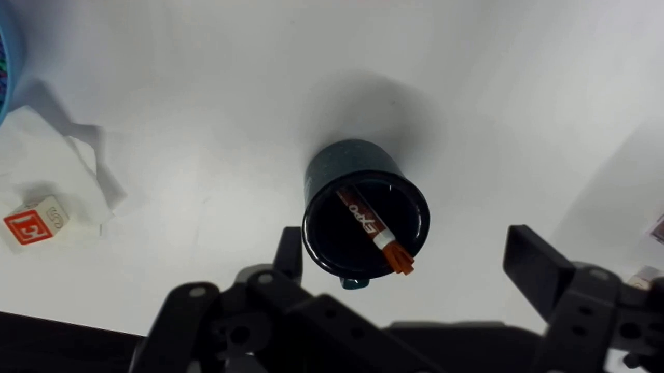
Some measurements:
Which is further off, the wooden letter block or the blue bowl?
The wooden letter block.

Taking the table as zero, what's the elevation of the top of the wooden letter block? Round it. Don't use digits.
Four centimetres.

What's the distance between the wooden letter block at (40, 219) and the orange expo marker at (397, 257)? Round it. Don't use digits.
Thirty-one centimetres.

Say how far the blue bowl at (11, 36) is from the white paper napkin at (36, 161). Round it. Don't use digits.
Eleven centimetres.

